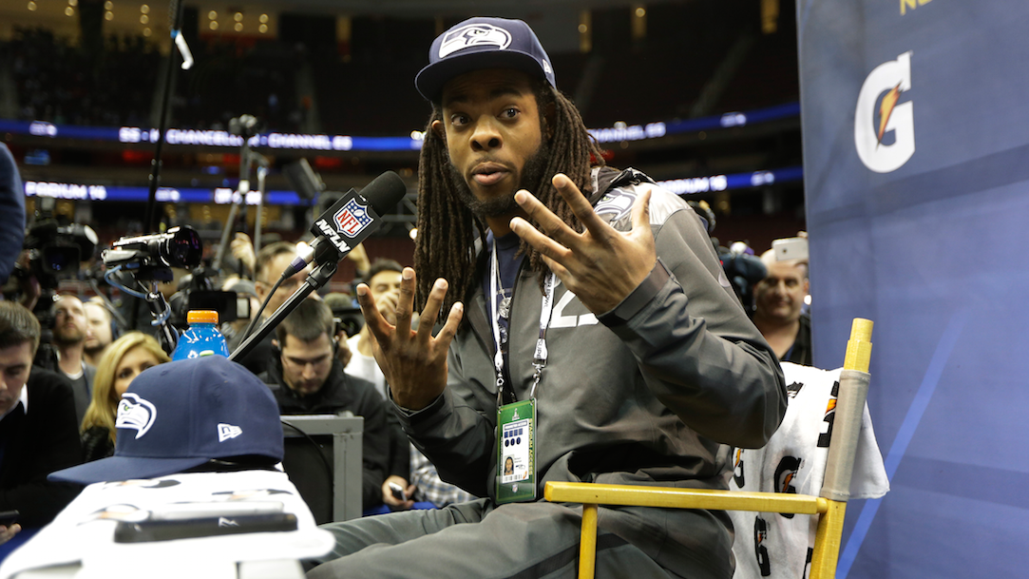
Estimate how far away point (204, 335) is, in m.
2.000
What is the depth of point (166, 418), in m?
1.071
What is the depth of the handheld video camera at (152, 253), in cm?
185.5
